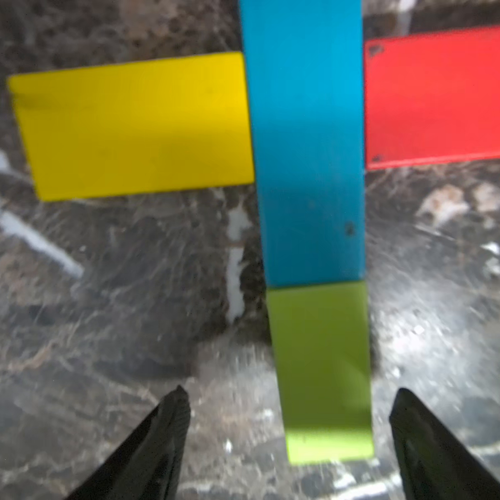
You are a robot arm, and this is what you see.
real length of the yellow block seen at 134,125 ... 2.4 inches
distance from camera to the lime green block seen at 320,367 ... 3.5 inches
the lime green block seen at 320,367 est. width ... 1.2 inches
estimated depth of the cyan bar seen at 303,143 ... 2.9 inches
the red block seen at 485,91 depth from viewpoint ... 2.8 inches
